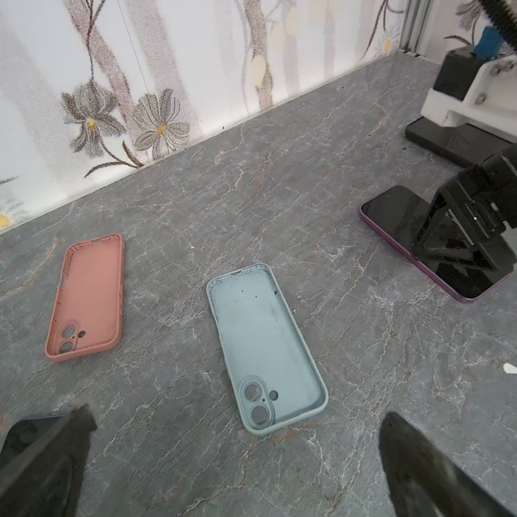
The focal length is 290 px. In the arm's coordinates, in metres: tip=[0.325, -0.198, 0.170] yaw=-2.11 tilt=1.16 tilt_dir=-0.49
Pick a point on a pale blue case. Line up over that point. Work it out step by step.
Pale blue case: at (269, 362)
Where the gripper would land: (258, 474)
Gap right in the image ≈ 0.016 m
Gap up in the image ≈ 0.078 m
Image right, in the arm's axes = (cos(yaw), sin(yaw)) = (cos(-2.11), sin(-2.11)) = (-0.513, -0.858)
Image up, in the arm's axes = (-sin(yaw), cos(yaw)) = (0.858, -0.513)
Move = gap right × image right + gap up × image up = 0.016 × (-0.513, -0.858) + 0.078 × (0.858, -0.513) = (0.059, -0.054) m
New position = tip + move = (0.325, -0.198) + (0.059, -0.054) = (0.384, -0.252) m
Length of the move = √(0.059² + (-0.054)²) = 0.080 m
Lined up to begin with (within 0.02 m)? 0.080 ≥ 0.02, so no
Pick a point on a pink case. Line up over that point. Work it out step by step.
Pink case: at (84, 331)
Where the gripper would land: (258, 474)
Gap right in the image ≈ -0.177 m
Gap up in the image ≈ 0.121 m
Image right, in the arm's axes = (cos(yaw), sin(yaw)) = (cos(-2.11), sin(-2.11)) = (-0.513, -0.858)
Image up, in the arm's axes = (-sin(yaw), cos(yaw)) = (0.858, -0.513)
Move = gap right × image right + gap up × image up = -0.177 × (-0.513, -0.858) + 0.121 × (0.858, -0.513) = (0.195, 0.090) m
New position = tip + move = (0.325, -0.198) + (0.195, 0.090) = (0.520, -0.108) m
Length of the move = √(0.195² + 0.090²) = 0.215 m
Lined up to begin with (within 0.02 m)? 0.215 ≥ 0.02, so no
